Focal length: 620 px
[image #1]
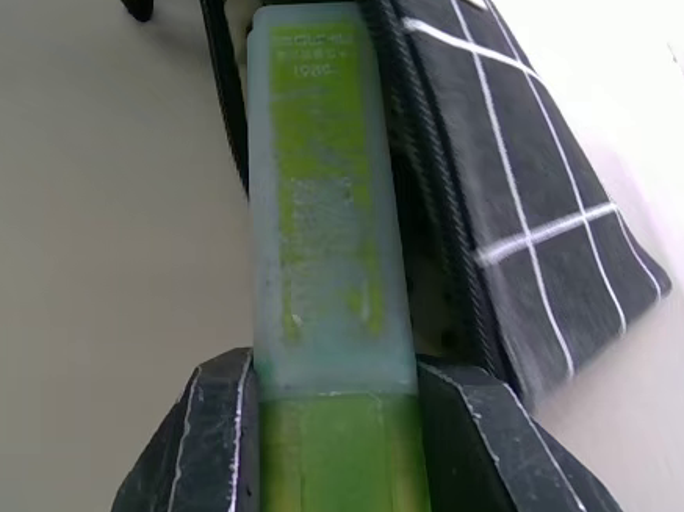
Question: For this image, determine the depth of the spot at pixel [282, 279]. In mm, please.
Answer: 94

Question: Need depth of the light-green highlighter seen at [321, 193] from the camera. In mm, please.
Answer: 101

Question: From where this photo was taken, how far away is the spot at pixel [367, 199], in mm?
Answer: 101

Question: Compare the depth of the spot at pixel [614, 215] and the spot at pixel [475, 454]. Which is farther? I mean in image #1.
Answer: spot at pixel [614, 215]

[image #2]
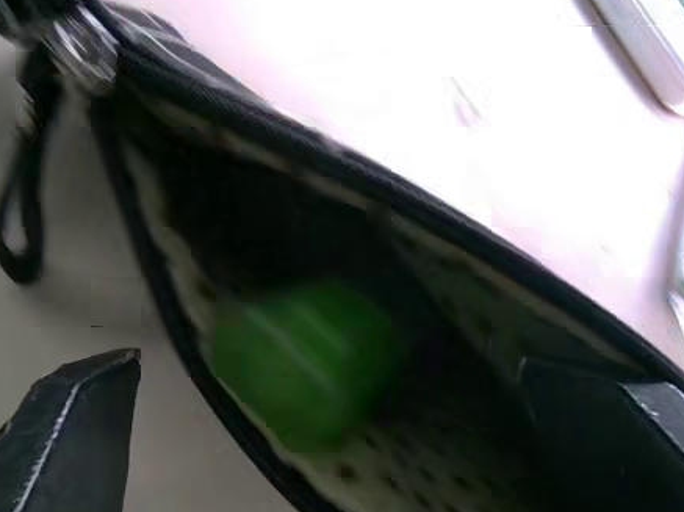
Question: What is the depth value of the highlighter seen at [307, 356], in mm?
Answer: 112

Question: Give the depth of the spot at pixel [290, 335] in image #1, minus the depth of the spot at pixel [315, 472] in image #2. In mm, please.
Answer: -21

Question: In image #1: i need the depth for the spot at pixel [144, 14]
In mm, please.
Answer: 172

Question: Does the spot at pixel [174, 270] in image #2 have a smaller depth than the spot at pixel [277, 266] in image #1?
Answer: No.

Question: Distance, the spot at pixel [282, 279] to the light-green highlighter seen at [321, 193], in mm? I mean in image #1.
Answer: 16

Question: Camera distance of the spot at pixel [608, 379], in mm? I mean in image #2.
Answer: 80

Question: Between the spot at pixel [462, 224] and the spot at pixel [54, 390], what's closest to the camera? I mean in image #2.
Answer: spot at pixel [54, 390]

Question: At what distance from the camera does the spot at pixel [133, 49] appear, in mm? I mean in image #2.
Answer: 114

